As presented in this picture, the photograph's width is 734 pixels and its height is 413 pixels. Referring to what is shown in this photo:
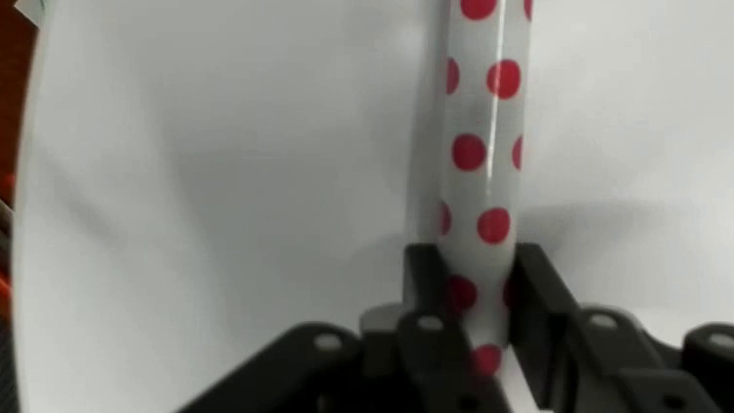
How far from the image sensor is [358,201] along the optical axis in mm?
167

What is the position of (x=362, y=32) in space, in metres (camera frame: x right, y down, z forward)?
(-0.001, -0.038, 0.158)

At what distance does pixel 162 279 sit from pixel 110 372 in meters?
0.027

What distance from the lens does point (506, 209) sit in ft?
0.511

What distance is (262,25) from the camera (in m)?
0.156

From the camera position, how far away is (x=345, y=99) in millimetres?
161

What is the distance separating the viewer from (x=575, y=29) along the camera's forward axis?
0.165 metres

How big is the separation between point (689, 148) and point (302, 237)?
0.095 meters

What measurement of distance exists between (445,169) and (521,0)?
38 millimetres

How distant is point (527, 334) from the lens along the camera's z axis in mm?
144

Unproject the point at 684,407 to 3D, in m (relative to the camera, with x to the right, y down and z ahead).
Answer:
(0.042, 0.027, 0.097)

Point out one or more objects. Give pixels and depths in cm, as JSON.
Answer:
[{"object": "marker", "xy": [489, 113], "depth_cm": 15.0}]

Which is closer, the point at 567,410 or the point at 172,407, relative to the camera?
the point at 567,410

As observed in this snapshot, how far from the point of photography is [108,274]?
0.166 meters

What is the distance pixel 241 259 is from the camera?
0.169 metres

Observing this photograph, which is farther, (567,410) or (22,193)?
(22,193)
